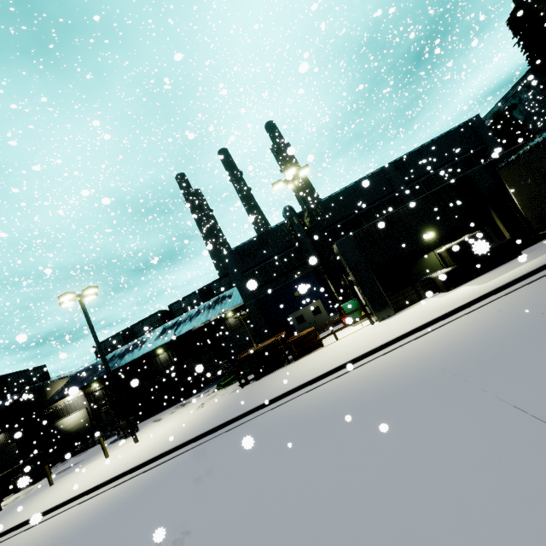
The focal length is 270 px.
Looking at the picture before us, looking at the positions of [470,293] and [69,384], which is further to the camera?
[69,384]

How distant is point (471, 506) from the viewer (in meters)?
3.27

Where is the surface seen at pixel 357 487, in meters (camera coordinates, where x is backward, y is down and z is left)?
(-4.47, 3.51, -1.38)

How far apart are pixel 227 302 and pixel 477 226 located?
69.8 feet

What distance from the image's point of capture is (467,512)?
3221 mm

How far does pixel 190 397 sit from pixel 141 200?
1985 centimetres

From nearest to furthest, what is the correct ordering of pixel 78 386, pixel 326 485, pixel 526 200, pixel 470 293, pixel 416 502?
pixel 416 502, pixel 326 485, pixel 526 200, pixel 470 293, pixel 78 386

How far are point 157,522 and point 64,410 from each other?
3223 cm

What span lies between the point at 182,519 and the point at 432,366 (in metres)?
7.11

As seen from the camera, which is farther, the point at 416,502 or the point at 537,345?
the point at 537,345

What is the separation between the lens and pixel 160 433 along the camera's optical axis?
50.1ft

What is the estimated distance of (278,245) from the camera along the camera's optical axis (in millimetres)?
24297

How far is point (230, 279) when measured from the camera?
116ft

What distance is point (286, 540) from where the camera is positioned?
4.15 m

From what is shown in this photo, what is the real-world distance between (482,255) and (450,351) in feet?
28.0

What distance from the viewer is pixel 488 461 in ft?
12.3

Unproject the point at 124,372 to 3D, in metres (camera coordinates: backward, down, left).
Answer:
(-32.78, 11.93, 17.77)

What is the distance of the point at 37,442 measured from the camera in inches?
1064

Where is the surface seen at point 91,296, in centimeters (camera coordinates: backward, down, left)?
(-1839, 158, 1221)

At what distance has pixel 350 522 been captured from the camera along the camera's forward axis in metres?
3.89

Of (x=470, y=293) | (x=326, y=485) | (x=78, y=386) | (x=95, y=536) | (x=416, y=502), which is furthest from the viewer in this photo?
(x=78, y=386)

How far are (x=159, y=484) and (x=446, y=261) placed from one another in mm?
15630

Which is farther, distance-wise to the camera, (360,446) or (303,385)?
(303,385)
